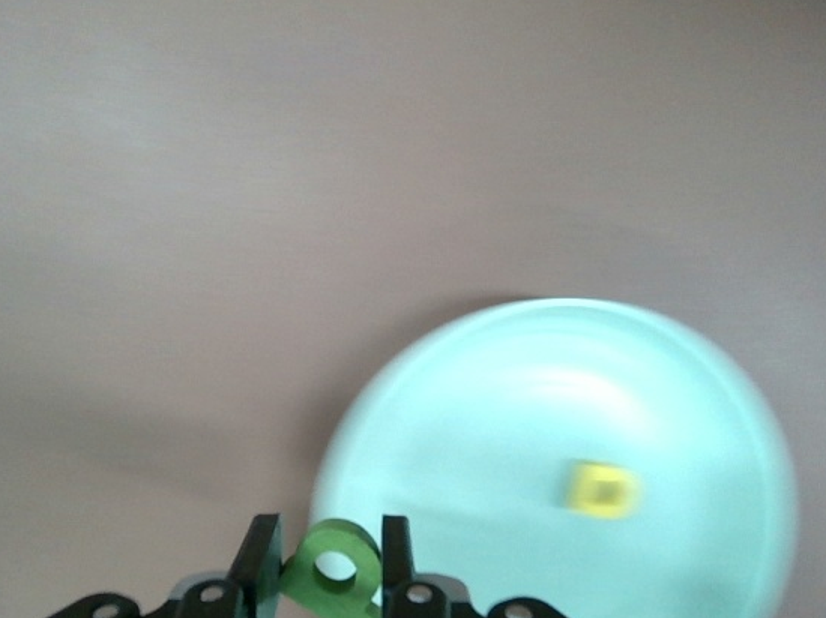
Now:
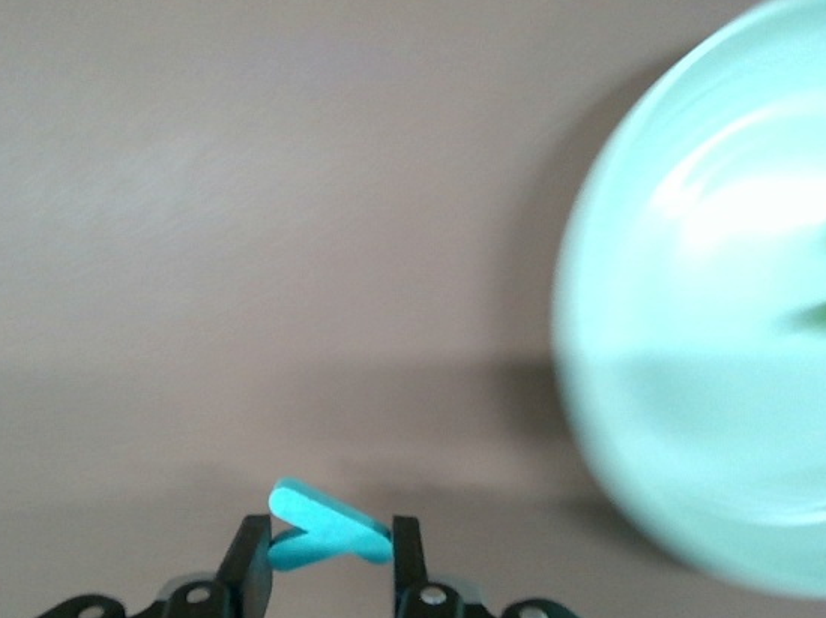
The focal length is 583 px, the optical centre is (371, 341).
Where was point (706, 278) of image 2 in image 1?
[485, 464]
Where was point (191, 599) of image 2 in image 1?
on the gripper
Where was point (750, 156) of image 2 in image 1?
[545, 384]
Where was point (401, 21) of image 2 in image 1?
[315, 190]
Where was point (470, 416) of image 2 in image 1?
[274, 511]
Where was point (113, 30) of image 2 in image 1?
[85, 119]
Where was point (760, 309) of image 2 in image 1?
[520, 501]
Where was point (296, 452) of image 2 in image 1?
[126, 496]
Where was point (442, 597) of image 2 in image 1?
on the gripper
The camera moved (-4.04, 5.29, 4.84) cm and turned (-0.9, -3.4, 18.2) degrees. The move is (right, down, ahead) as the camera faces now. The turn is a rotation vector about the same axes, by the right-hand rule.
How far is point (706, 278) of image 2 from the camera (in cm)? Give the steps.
Same point in image 1: (485, 464)
Lens distortion: small
Corrected for the turn = (485, 464) rotated by (0.9, 3.4, -18.2) degrees = (552, 409)
Disparity in x = 552 - 706 = -154 px
Pixels from centre = 552 - 371 = 181 px
Depth = (focal length × move right - pixels from centre × move ahead) / disparity = (583 × (-4.04) - 181 × 4.84) / (-154) = (-2355.32 - 876.04) / (-154) = -3231.36 / (-154) = 21.0 cm
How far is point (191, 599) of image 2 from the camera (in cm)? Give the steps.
Same point in image 1: it moves with the camera, so can't triangulate
Depth ≈ 11.5 cm
